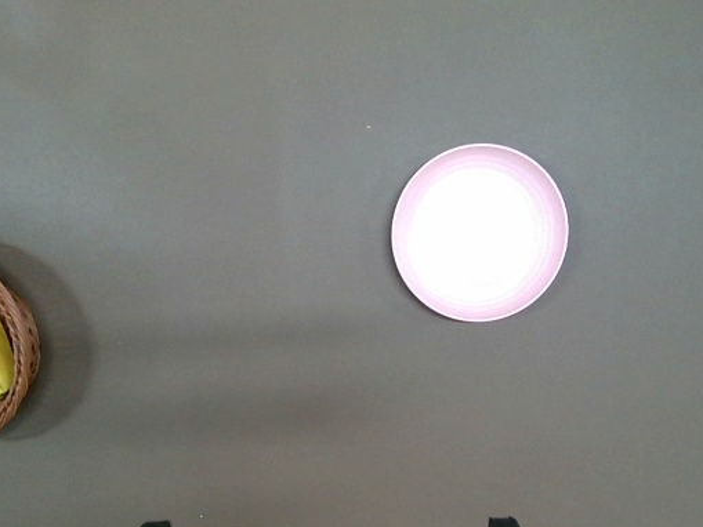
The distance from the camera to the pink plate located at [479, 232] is 61.1 cm.
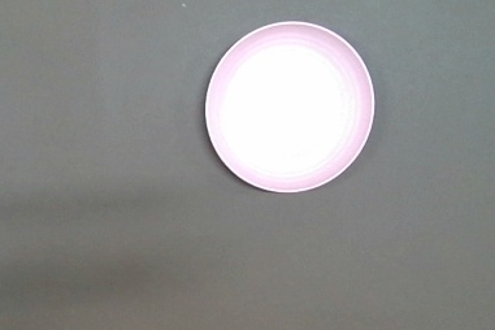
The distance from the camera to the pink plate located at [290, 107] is 60.1 cm.
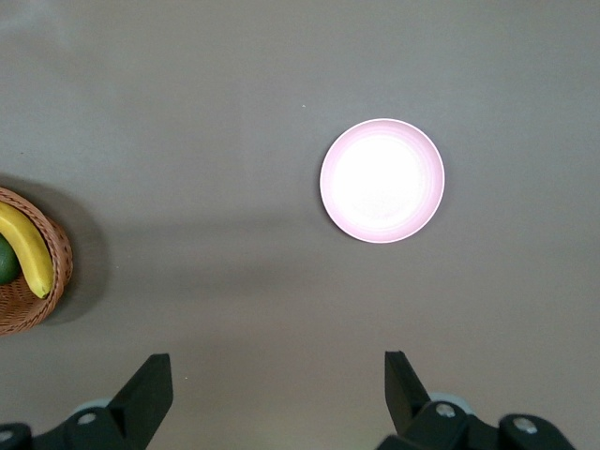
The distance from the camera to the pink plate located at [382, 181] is 59.0 cm.
